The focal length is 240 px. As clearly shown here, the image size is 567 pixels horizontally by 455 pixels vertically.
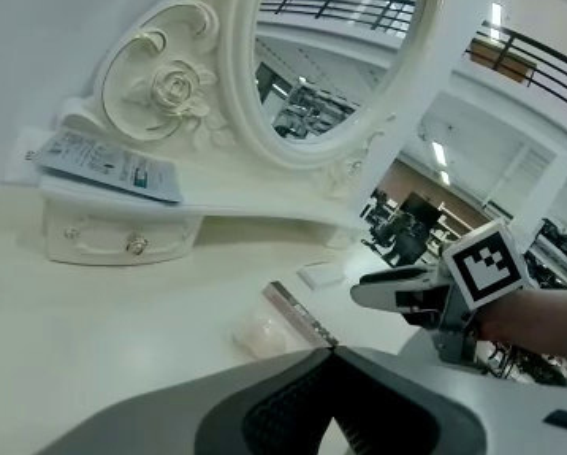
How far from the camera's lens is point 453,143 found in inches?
131.53

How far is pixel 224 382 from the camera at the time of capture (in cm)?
7.6

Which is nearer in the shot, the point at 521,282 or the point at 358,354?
the point at 358,354

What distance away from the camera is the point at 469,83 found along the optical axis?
6.458ft

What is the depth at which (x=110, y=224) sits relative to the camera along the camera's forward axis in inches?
8.49

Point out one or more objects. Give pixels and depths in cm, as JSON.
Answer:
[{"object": "small drawer", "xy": [124, 241], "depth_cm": 23.0}]

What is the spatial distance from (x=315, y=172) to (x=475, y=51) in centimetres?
341.4

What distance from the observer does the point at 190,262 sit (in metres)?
0.325

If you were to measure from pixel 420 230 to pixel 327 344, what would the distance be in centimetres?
338.3

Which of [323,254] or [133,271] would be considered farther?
[323,254]

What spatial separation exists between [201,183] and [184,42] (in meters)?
0.185

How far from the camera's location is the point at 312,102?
389.1 centimetres

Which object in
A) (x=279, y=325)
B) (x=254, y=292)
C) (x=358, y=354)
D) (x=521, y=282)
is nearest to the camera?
(x=358, y=354)

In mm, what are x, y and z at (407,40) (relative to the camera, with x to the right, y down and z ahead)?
(319, -522, 505)

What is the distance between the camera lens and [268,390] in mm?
70

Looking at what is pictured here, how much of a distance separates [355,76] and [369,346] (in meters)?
4.316

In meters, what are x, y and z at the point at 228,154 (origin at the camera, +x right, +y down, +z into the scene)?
(-0.096, -0.125, 0.408)

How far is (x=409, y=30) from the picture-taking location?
19.32 inches
